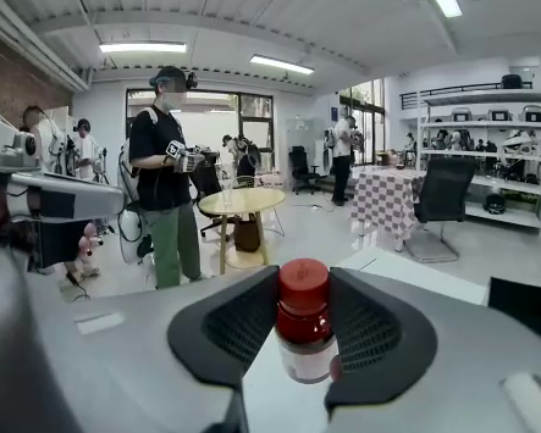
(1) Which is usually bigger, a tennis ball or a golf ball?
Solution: A tennis ball is usually bigger than a golf ball.
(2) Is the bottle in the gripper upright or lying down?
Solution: upright
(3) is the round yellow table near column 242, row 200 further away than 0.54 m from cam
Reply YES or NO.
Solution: YES
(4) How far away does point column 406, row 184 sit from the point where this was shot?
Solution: Its depth is about 1.37 m.
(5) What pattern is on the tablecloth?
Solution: a checkered pattern
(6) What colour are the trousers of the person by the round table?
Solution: The trousers are green.
